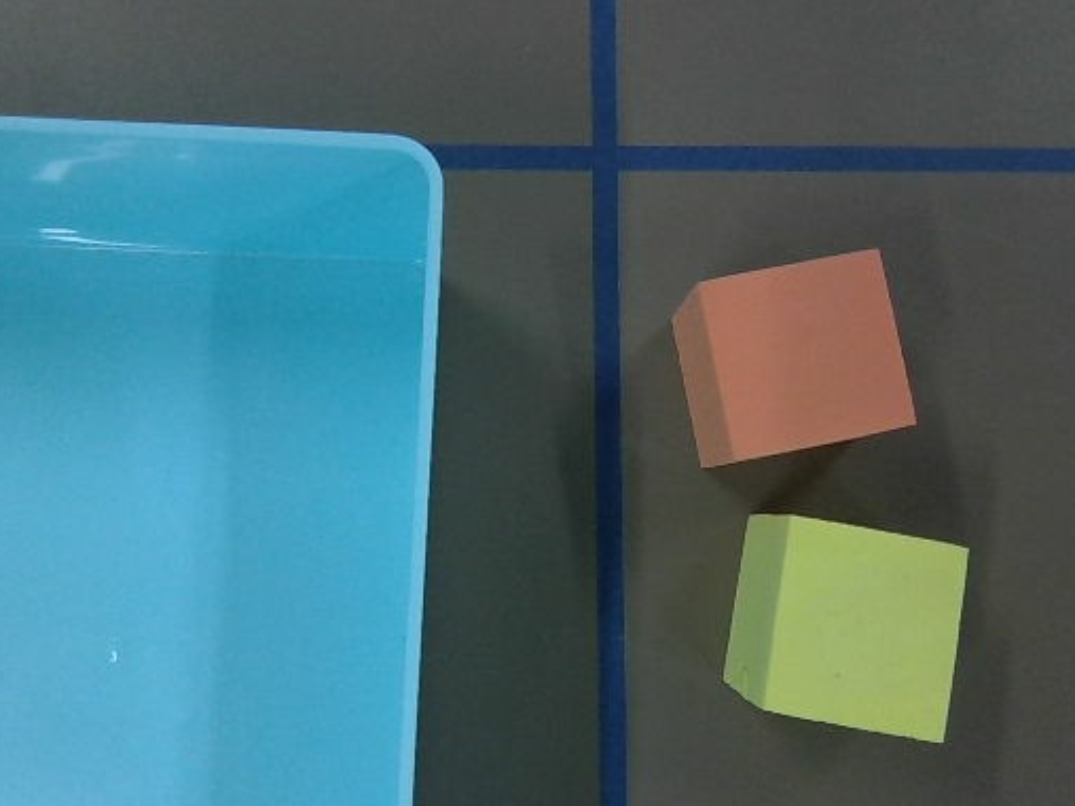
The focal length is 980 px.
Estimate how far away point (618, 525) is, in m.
0.376
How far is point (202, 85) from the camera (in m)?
0.383
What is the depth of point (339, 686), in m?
0.365
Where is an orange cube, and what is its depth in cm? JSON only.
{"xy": [794, 354], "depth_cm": 32.5}
